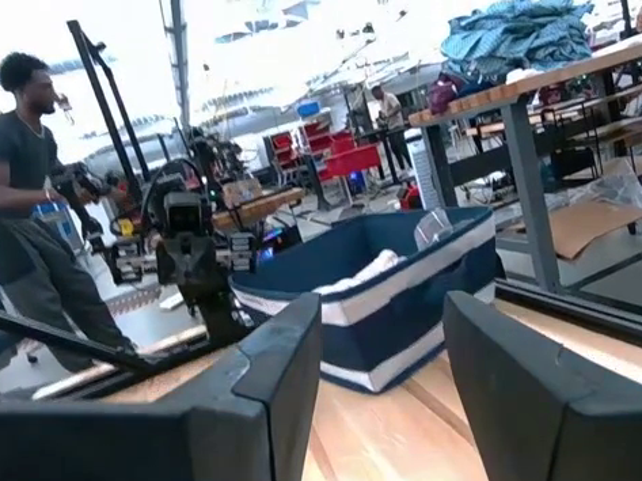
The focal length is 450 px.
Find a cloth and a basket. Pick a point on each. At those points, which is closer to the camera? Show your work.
Cloth: at (525, 33), depth: about 173.3 cm
Basket: at (380, 317), depth: about 46.1 cm
Compare the depths: 46.1 < 173.3
Answer: basket
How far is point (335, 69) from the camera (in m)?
5.032
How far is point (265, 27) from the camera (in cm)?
477.6
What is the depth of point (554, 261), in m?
1.692
